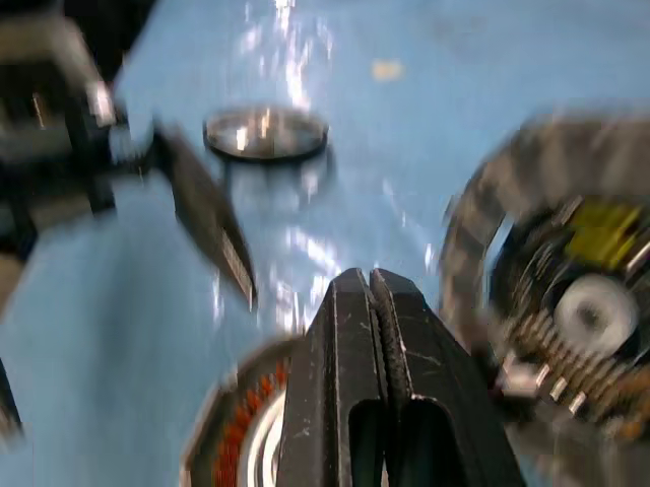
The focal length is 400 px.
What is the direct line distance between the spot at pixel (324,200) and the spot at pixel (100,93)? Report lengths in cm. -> 14.2cm
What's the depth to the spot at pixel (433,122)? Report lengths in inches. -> 11.5in
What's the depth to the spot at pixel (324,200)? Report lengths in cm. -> 24.9cm
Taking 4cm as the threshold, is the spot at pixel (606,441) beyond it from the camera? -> yes
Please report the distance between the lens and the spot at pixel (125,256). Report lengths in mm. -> 241mm
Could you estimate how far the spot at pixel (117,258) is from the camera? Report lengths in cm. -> 24.1cm
